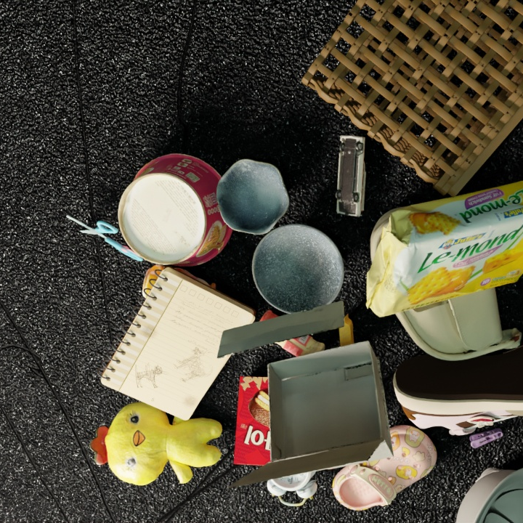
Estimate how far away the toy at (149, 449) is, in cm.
110.2
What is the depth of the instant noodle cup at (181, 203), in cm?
100.5
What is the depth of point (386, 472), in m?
0.988
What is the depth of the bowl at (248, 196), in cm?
97.7
